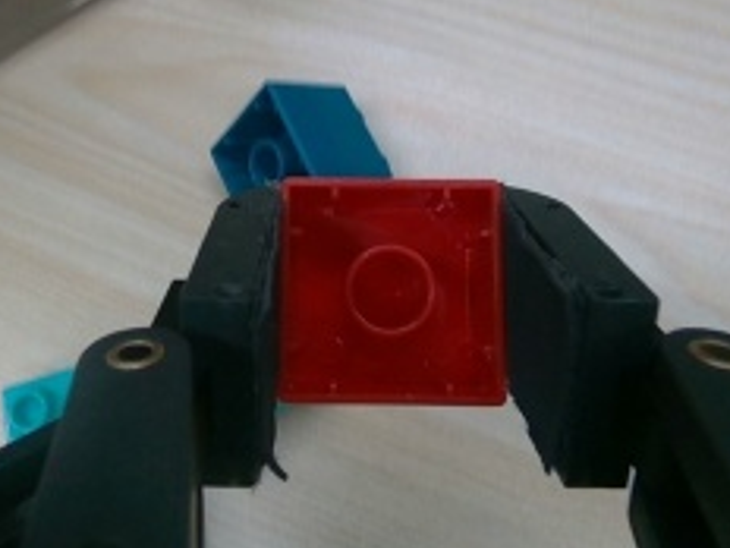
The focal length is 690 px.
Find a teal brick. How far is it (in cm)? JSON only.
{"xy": [39, 401], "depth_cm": 15.8}
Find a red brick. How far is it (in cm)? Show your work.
Pixel: (388, 291)
Endpoints: (391, 181), (391, 401)
Apparent span = 401 - 181 = 220 px
Physical span ≈ 3.0 cm
Distance = focal length · physical span / apparent span = 690 · 3.0 / 220 = 9.4 cm
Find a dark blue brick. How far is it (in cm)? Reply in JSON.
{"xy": [300, 133], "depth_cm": 17.0}
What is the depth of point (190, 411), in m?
0.061
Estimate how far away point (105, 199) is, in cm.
19.8
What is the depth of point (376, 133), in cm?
20.1
